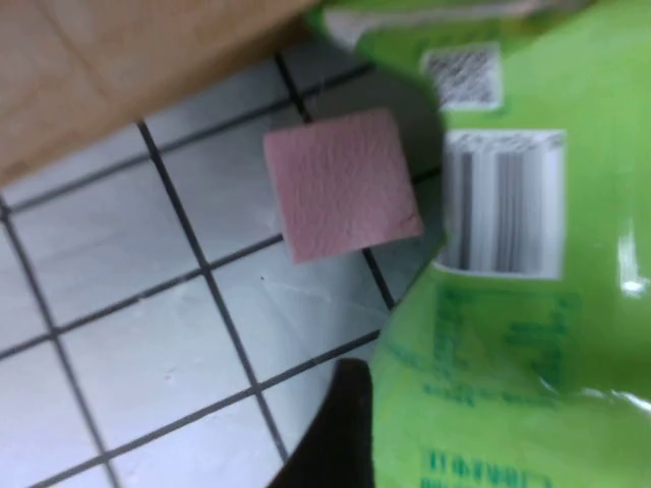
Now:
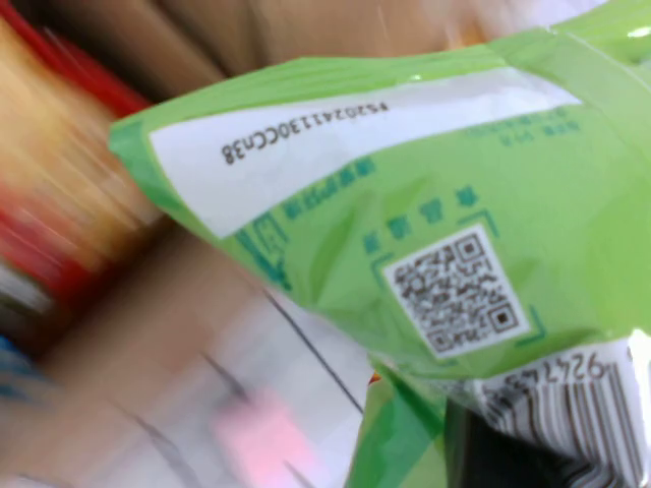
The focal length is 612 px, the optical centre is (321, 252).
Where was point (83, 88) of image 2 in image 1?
out of view
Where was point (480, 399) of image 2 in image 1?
moved
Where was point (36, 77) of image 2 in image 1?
out of view
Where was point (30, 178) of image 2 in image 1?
out of view
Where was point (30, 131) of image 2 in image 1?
out of view
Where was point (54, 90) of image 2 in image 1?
out of view
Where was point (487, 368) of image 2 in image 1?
moved
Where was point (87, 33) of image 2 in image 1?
out of view
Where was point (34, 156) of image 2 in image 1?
out of view
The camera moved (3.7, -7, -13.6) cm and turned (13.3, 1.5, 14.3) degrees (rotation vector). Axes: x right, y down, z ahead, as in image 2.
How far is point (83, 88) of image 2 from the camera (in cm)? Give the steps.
Same point in image 1: out of view, so can't triangulate
Estimated depth ≈ 28.1 cm
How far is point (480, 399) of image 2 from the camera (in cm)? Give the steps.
Same point in image 1: it moved, so can't triangulate
Estimated depth ≈ 9.4 cm
